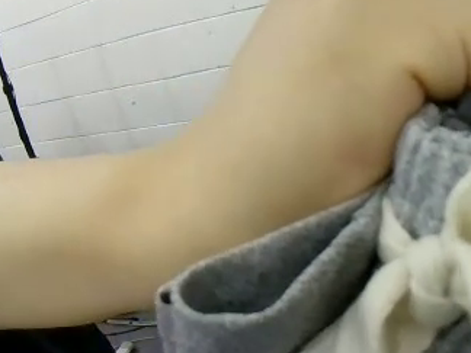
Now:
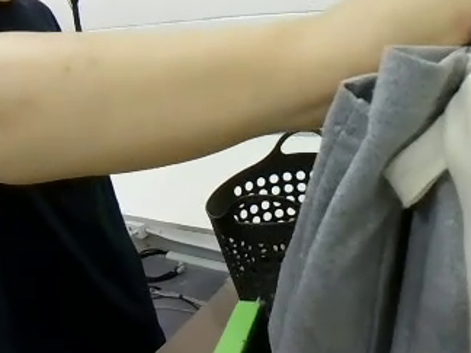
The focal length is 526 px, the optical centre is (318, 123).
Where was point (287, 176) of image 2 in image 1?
hidden
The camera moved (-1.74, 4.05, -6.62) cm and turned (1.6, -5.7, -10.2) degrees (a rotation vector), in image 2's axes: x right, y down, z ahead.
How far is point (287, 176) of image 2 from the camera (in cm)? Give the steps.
Same point in image 1: hidden, so can't triangulate
Depth by eye: about 85.7 cm
